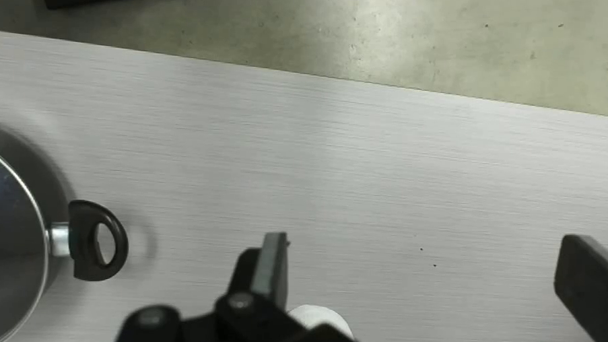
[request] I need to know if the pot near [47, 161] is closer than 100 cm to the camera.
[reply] yes
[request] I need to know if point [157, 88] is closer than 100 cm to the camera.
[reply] yes
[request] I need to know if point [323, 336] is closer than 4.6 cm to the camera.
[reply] no
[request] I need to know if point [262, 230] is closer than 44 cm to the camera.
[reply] no
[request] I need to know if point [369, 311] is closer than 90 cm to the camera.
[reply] yes
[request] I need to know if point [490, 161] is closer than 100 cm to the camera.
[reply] yes
